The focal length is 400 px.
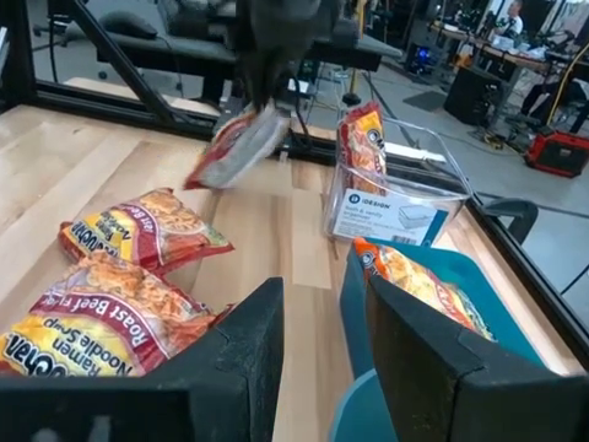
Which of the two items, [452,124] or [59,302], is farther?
[452,124]

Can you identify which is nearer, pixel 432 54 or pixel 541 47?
pixel 541 47

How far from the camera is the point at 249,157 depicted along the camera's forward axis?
0.433 metres

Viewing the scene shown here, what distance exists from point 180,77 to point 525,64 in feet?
11.764

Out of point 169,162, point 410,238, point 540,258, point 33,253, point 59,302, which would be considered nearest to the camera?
point 59,302

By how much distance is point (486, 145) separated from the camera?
376.8 cm

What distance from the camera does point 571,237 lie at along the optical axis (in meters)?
2.535

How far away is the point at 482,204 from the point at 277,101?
1.243 feet

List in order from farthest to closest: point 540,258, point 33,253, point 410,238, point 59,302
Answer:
point 540,258 > point 410,238 > point 33,253 > point 59,302

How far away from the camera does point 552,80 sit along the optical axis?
360.5 cm

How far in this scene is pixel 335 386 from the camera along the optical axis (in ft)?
1.015

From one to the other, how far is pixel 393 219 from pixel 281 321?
37.3 cm

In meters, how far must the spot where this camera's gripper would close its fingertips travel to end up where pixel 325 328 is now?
0.261

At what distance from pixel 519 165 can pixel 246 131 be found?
12.385ft

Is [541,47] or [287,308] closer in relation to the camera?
[287,308]

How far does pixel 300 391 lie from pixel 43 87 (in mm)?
626

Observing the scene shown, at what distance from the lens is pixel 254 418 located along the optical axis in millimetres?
64

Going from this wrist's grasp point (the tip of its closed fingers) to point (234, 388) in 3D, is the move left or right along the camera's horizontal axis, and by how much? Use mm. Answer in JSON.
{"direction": "left", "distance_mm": 18}

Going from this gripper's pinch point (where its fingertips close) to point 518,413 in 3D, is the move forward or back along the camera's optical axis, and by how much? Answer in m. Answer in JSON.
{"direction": "back", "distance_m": 0.062}

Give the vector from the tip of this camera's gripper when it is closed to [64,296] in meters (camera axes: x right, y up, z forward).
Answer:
(-0.160, -0.030, 0.147)

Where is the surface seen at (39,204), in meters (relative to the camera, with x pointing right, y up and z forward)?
(-0.266, 0.017, 0.411)

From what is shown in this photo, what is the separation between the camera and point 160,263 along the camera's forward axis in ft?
1.002

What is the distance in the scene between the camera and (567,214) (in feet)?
9.372

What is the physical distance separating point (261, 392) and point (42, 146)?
558 millimetres

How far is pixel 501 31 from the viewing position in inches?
153.40

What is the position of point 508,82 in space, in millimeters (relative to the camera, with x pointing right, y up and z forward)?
(2035, 1311, 3760)

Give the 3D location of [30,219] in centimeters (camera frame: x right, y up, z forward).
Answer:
(-26.1, 0.2, 38.8)
